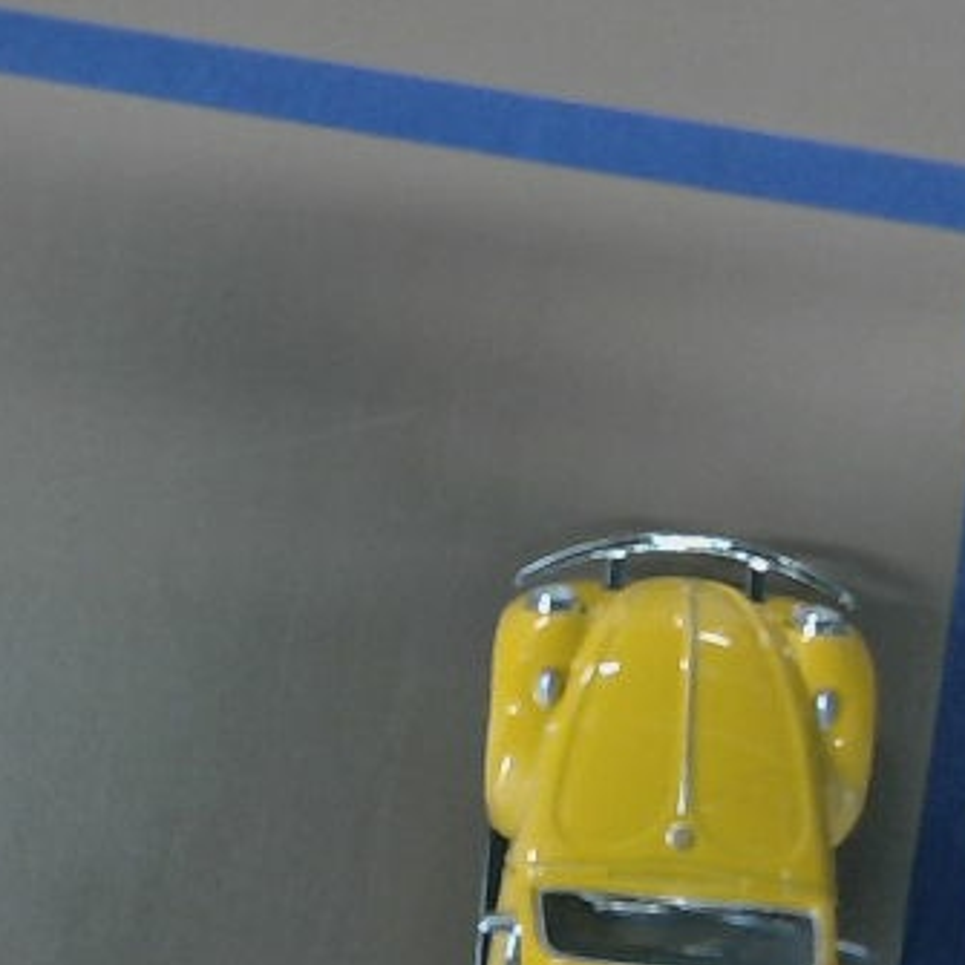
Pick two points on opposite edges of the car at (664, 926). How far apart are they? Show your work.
True span: about 3.9 cm
Endpoints: (481, 919), (835, 933)
Span in pixels = sqrt((835 - 481)^2 + (933 - 919)^2) = 354 px
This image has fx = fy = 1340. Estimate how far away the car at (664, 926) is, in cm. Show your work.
Distance = focal length * true span / span in pixels = 1340 * 3.9 / 354 = 14.8 cm
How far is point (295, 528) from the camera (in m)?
0.197
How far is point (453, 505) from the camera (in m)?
0.197
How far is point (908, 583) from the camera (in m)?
0.195
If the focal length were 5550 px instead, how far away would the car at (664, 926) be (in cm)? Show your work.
Distance = focal length * true span / span in pixels = 5550 * 3.9 / 354 = 61.1 cm
